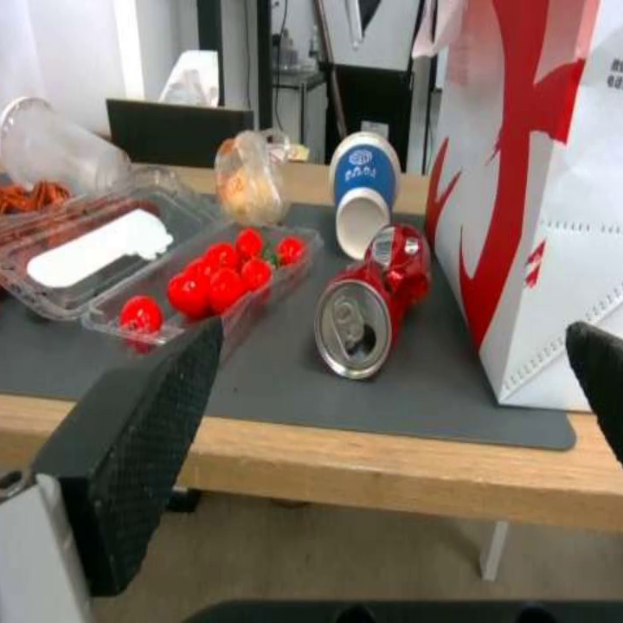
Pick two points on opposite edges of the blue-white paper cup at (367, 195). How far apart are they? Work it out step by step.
Real size ≈ 7.5 cm
Endpoints: (332, 195), (396, 195)
Apparent size = 396 - 332 = 64 px
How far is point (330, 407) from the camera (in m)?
0.269
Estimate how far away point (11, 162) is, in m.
0.519
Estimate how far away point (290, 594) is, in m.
1.003
